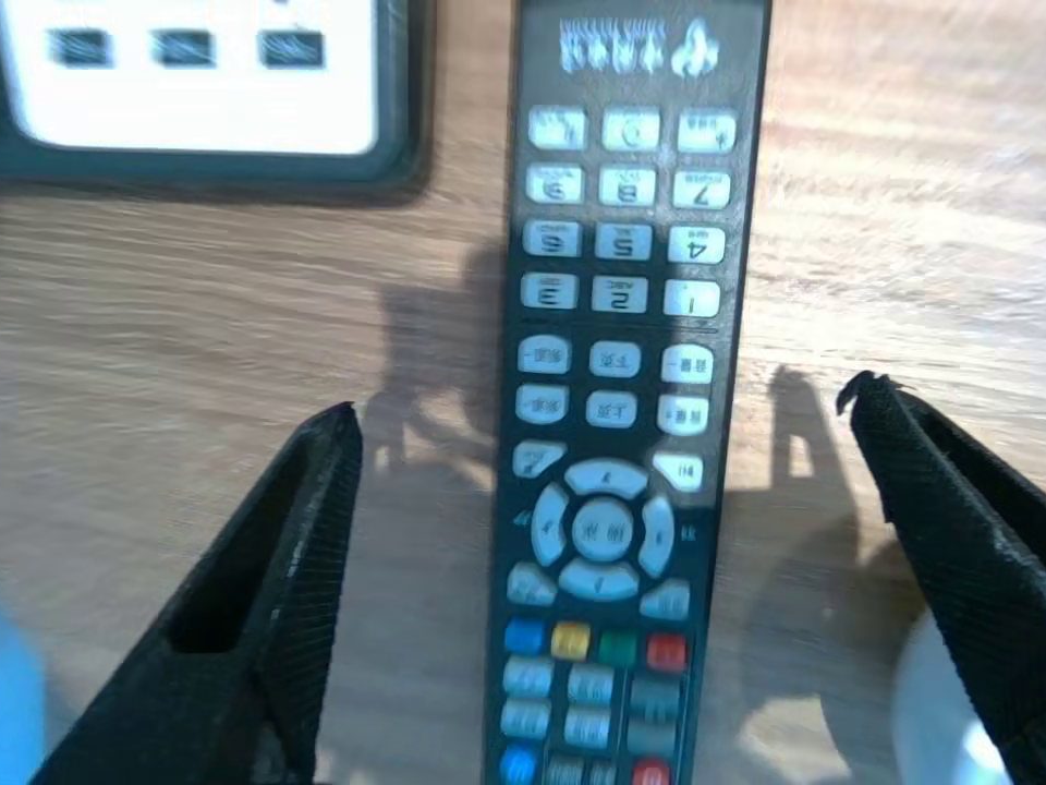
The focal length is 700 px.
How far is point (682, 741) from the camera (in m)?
0.16
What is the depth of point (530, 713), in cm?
16.7
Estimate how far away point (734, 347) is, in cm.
15.0
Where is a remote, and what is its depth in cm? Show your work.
Pixel: (640, 69)
Endpoints: (503, 386), (732, 397)
Size in pixels = sqrt((732 - 503)^2 + (397 - 386)^2) = 229 px
Physical size: about 5.0 cm
Distance = focal length * physical size / size in pixels = 700 * 5.0 / 229 = 15.3 cm
